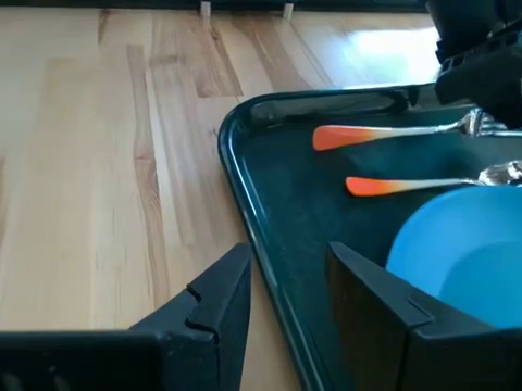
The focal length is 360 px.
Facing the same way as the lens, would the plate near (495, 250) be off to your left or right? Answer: right
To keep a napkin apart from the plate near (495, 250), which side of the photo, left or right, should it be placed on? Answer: left
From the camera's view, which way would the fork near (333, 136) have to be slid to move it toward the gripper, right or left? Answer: left
